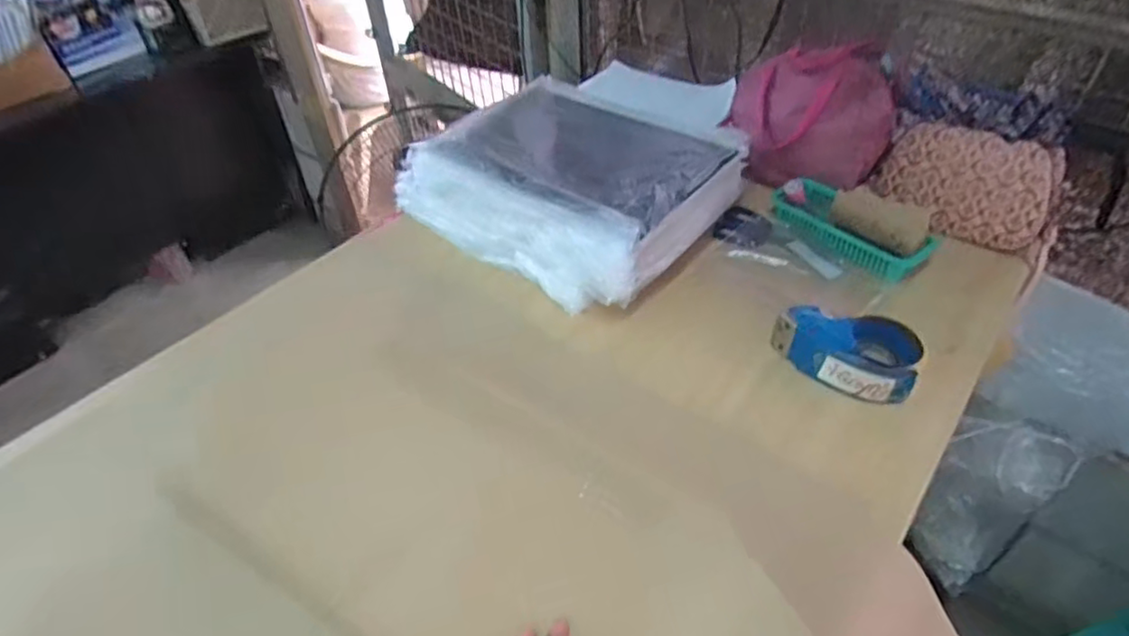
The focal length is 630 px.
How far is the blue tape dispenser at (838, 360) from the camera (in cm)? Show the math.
Edge pixels: (772, 333), (918, 373)
Physical span ~ 17.7 cm
Span in the image = sqrt((918 - 772)**2 + (373 - 333)**2) = 151 px
Distance from the camera = focal length * physical span / span in the image = 630 * 17.7 / 151 = 73.8 cm
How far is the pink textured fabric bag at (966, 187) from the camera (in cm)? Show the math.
Edge pixels: (881, 163), (1056, 206)
Physical span ~ 25.4 cm
Span in the image = sqrt((1056 - 881)**2 + (206 - 163)**2) = 180 px
Distance from the camera = focal length * physical span / span in the image = 630 * 25.4 / 180 = 88.9 cm
